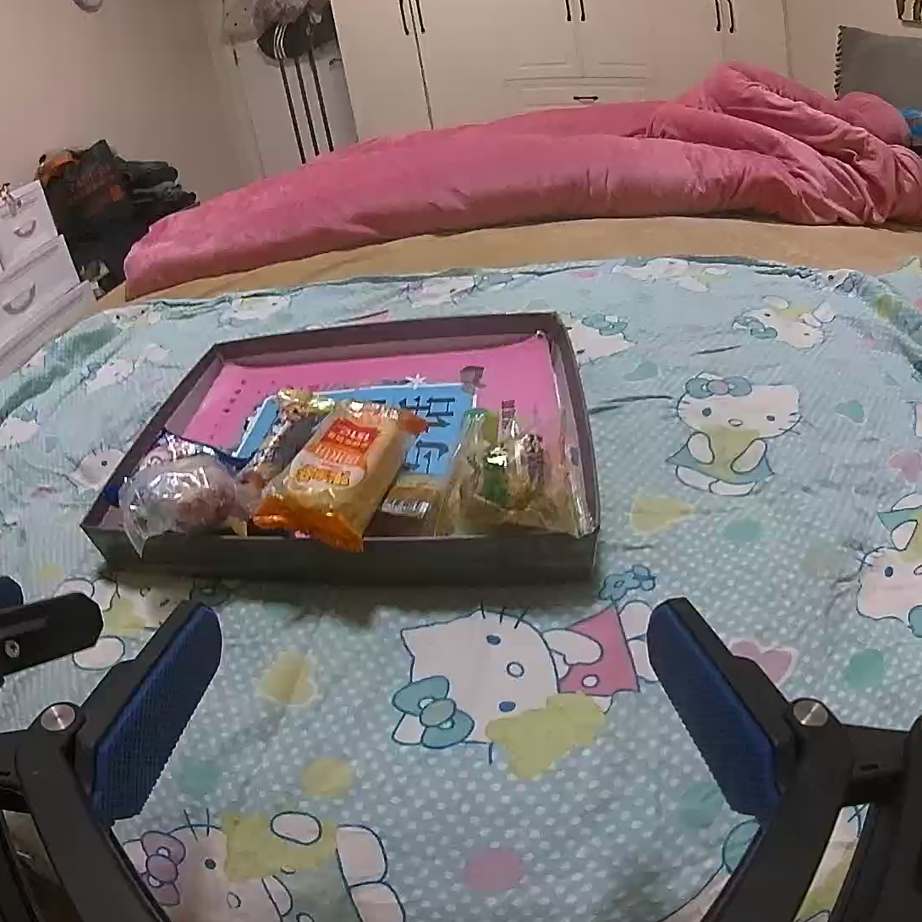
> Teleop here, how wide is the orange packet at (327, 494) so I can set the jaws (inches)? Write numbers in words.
Two inches
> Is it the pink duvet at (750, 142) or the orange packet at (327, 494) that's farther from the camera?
The pink duvet
